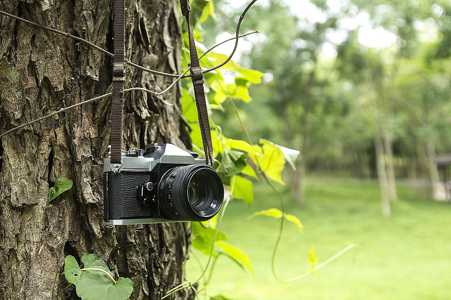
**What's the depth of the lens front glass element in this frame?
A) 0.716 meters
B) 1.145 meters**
A

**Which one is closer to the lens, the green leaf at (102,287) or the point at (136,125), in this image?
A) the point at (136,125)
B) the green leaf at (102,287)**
B

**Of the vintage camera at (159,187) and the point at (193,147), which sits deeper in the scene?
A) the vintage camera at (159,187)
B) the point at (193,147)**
B

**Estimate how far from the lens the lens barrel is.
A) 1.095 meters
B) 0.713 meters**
B

